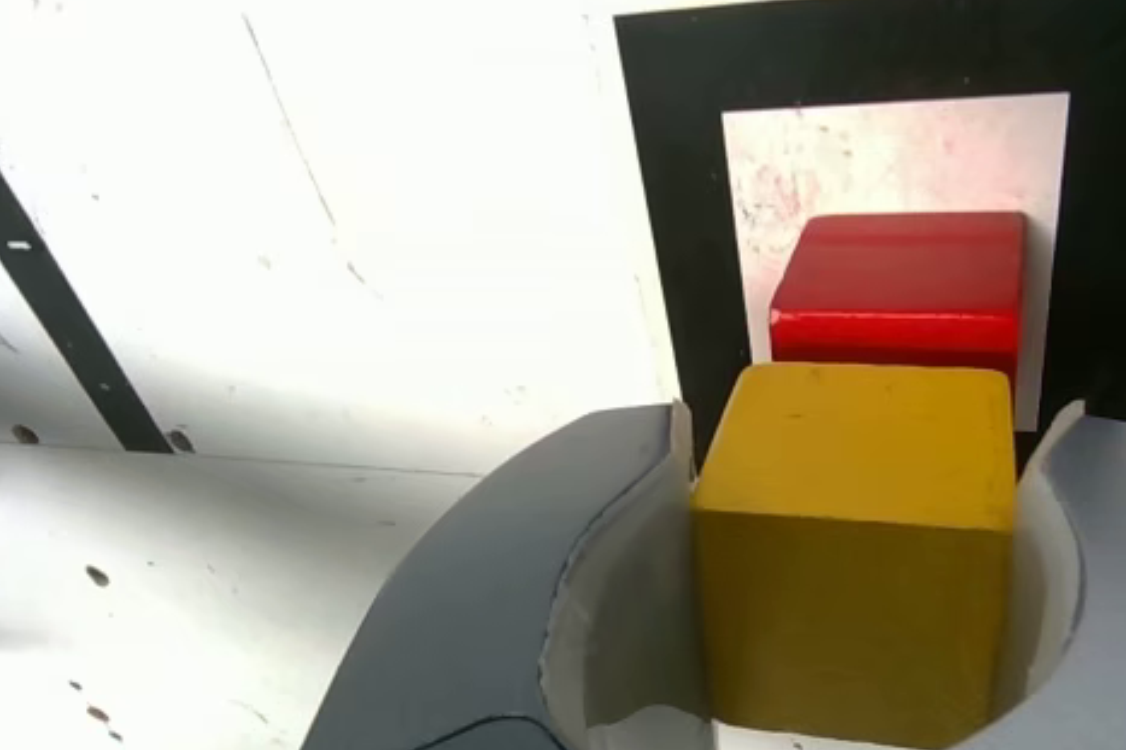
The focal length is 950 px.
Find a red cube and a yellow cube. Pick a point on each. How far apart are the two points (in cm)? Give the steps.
Red cube: pixel (905, 285), depth ≈ 15.5 cm
Yellow cube: pixel (857, 483), depth ≈ 11.6 cm
Offset across the image ≈ 3.7 cm
Depth offset = 15.5 − 11.6 = 3.9 cm
Distance = √(offset across the image² + depth offset²) = √(3.7² + 3.9²) = 5.4 cm
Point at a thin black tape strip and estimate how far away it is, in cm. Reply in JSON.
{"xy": [59, 297], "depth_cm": 25.7}
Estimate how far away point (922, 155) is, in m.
0.171
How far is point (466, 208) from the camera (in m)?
0.204
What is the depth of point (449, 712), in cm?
7.7
